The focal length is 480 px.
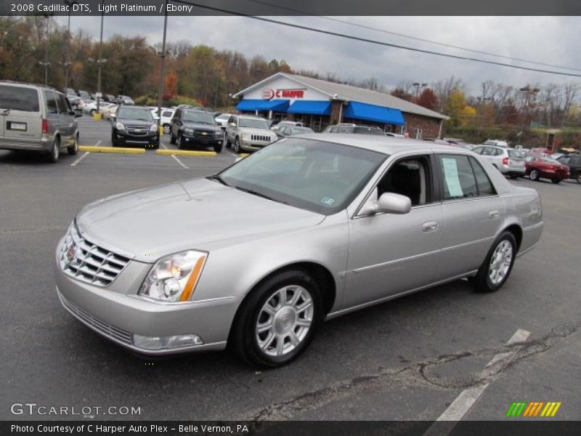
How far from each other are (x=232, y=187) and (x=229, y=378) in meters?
1.66

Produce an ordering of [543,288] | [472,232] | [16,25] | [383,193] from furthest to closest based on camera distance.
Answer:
[16,25]
[543,288]
[472,232]
[383,193]

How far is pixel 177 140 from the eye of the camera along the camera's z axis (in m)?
22.2

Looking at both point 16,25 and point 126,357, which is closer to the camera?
point 126,357

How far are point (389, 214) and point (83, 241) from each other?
2288 millimetres

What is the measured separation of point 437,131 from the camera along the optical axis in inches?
2023

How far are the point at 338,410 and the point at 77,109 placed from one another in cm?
1495

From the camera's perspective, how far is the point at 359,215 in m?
3.66

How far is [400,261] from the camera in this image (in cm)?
397

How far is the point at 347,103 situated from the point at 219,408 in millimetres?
39565

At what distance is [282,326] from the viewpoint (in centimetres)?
332

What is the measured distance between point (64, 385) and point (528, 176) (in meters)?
27.6

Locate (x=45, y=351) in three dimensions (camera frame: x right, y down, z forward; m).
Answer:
(-1.67, 0.91, 3.27)

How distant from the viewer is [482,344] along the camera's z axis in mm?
4066

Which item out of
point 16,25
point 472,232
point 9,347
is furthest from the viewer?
point 16,25

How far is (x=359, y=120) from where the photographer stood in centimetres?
4353

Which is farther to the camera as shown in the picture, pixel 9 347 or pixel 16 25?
pixel 16 25

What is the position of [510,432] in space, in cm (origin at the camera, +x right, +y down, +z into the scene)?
(134, 130, 291)

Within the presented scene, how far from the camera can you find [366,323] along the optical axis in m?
4.27

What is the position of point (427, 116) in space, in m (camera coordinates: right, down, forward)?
(14.10, -10.44, 49.41)

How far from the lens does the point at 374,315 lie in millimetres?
4449

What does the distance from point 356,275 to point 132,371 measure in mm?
1714

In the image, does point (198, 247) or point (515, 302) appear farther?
point (515, 302)
